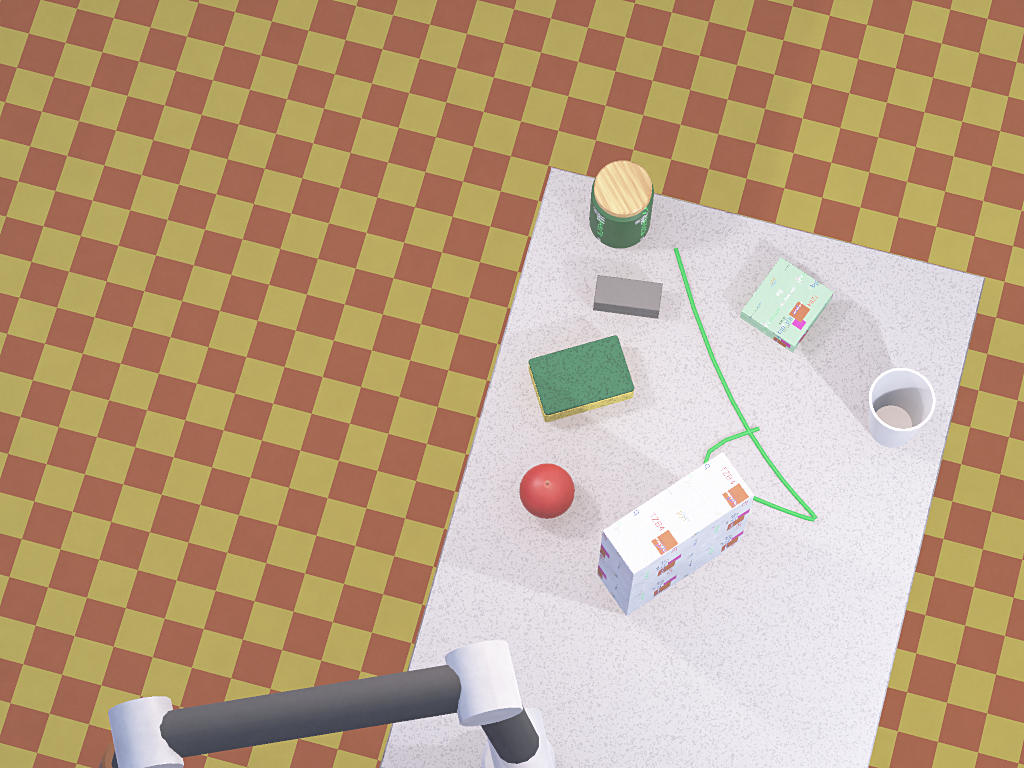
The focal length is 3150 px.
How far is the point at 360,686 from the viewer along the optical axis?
3.184m

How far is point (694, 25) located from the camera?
4.690 metres

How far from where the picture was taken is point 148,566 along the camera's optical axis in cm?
443.5

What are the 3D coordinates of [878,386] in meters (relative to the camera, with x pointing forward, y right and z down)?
(3.726, 0.434, 0.003)

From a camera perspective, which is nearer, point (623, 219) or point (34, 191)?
point (623, 219)

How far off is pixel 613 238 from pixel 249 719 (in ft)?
2.996

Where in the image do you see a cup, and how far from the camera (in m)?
[899, 406], 3.801 m

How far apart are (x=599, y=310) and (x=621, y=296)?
3.9 centimetres

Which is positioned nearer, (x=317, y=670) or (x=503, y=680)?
(x=503, y=680)

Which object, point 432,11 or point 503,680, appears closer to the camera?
point 503,680

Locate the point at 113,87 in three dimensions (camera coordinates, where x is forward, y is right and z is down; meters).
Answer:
(4.656, -0.589, -0.438)

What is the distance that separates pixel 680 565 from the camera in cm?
365.8

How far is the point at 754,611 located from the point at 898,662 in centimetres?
72.5

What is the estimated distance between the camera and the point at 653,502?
355.9 cm

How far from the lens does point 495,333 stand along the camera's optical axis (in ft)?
14.904

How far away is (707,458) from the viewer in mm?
3781

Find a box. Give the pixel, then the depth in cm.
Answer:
[786,304], 381.8 cm

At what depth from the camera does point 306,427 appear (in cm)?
449.8

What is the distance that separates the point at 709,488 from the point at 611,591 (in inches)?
8.98
